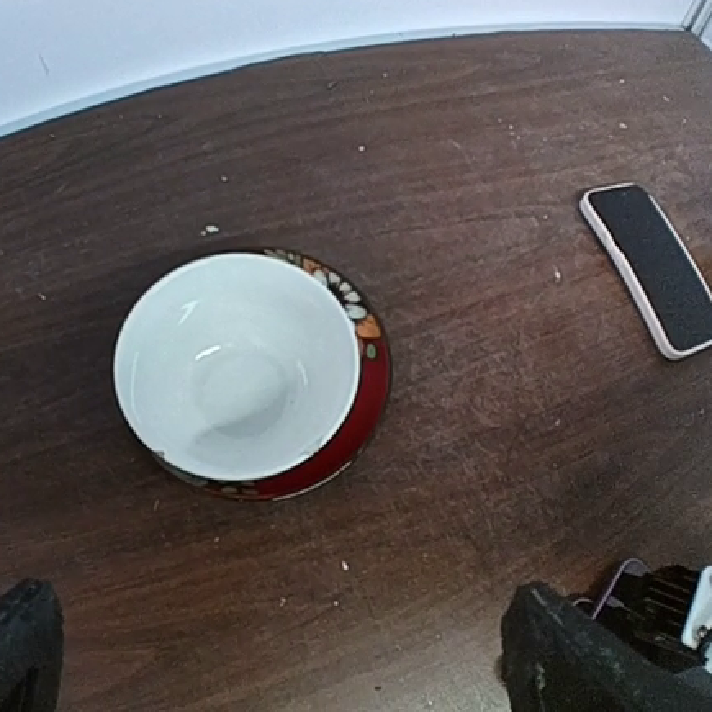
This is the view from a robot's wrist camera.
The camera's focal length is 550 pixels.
> If this photo were cropped to just its left half, would most of the phone survive the crop?
No.
> Is the phone lost if only the left half of the frame is kept?
Yes.
